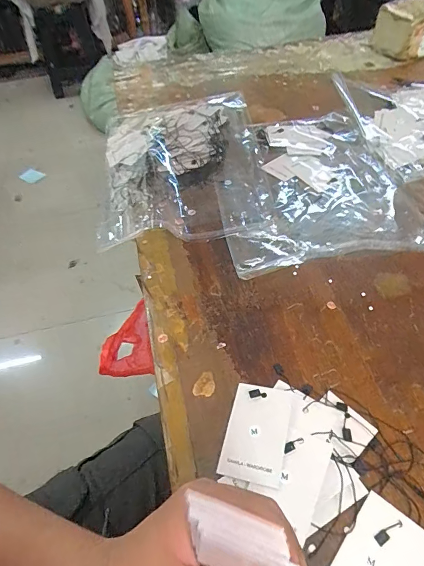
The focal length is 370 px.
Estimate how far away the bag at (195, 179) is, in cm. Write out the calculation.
Edges: (108, 191), (271, 191)
Physical span ≈ 24.4 cm
Apparent span = 271 - 108 = 163 px
Distance = focal length × physical span / apparent span = 370 × 24.4 / 163 = 55.4 cm
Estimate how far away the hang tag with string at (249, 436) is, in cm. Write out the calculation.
Edges: (271, 388), (248, 482)
Physical span ≈ 8.3 cm
Apparent span = √((271 - 248)² + (482 - 388)²) = 97 px
Distance = focal length × physical span / apparent span = 370 × 8.3 / 97 = 31.7 cm
